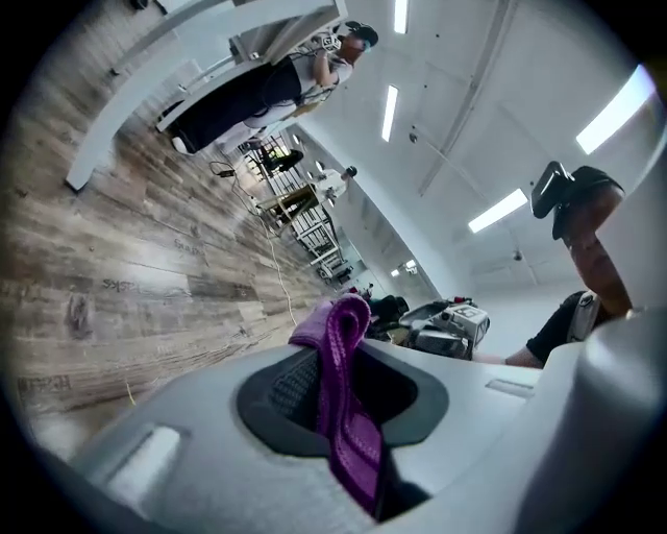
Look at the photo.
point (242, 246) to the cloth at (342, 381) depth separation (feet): 3
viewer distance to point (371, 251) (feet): 16
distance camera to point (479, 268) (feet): 9
